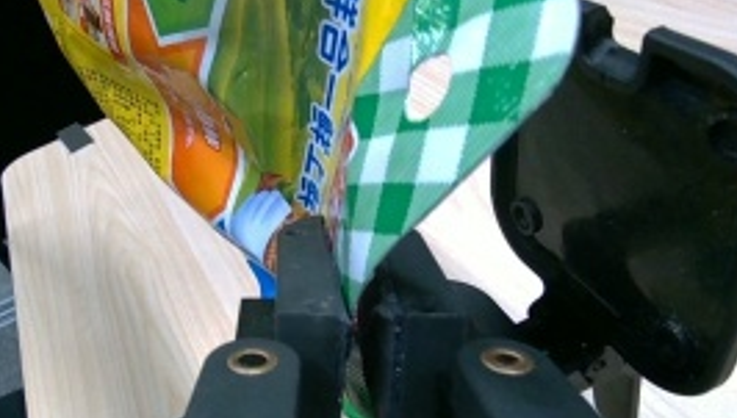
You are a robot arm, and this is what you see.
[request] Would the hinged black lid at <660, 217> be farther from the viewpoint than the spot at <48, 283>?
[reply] No
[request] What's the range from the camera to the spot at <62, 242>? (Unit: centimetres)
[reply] It's about 36.6 cm away.
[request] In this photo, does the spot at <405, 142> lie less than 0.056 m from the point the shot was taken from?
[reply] No
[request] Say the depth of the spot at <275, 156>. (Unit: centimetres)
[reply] I'd estimate 13.5 cm.
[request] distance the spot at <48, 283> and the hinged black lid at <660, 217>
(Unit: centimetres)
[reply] Roughly 33.1 cm in a straight line.
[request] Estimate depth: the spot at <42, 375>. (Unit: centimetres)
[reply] Somewhere near 28.2 cm.
